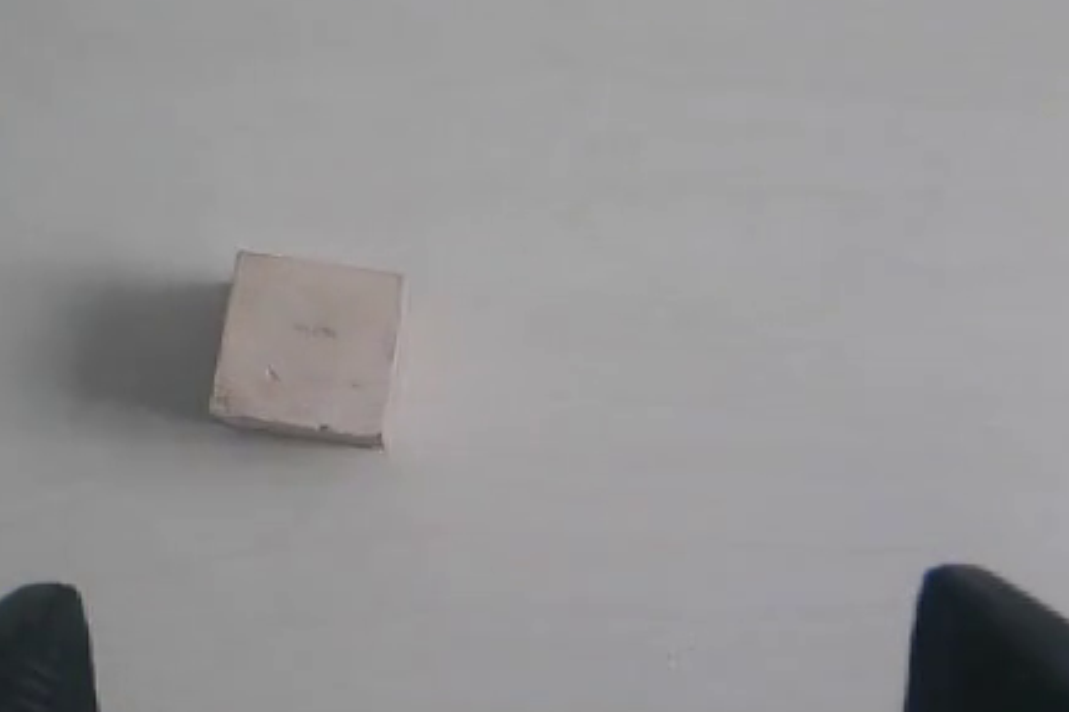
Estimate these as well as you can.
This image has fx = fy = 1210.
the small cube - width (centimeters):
4
